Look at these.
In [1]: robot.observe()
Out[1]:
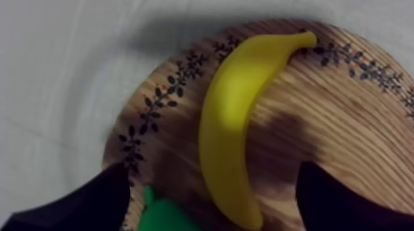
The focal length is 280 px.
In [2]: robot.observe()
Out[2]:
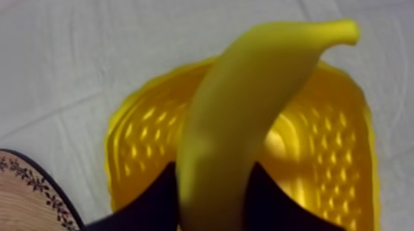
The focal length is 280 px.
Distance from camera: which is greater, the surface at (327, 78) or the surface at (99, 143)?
surface at (99, 143)
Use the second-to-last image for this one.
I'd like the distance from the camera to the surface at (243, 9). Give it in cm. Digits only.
20.9
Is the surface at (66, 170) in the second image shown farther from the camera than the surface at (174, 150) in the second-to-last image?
yes
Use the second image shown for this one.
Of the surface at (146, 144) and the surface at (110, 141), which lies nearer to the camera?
surface at (110, 141)
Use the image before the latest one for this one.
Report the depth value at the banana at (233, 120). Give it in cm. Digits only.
17.1
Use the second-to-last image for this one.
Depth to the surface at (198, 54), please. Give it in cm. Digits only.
20.5
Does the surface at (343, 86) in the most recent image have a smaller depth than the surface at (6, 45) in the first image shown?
yes
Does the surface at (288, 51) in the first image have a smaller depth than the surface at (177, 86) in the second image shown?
yes
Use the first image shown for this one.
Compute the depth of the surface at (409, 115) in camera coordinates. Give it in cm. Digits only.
17.6
